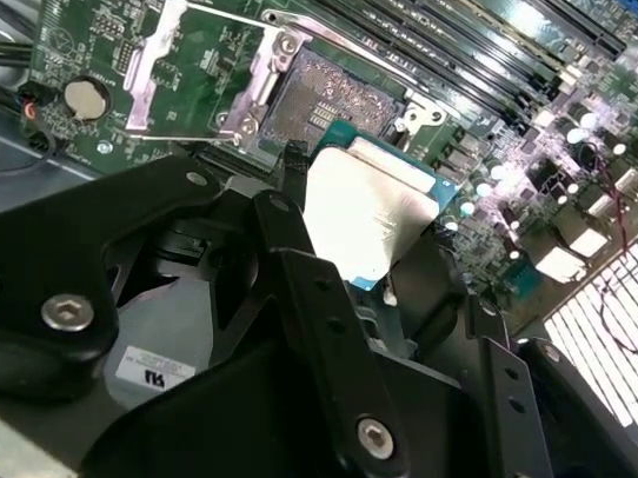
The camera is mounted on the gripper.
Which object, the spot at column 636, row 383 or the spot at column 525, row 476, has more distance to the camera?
the spot at column 636, row 383

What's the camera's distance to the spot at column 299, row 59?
about 22.0 centimeters

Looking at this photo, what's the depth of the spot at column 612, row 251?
about 24.6 centimeters

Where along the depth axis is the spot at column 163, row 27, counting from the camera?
about 17.1 centimeters

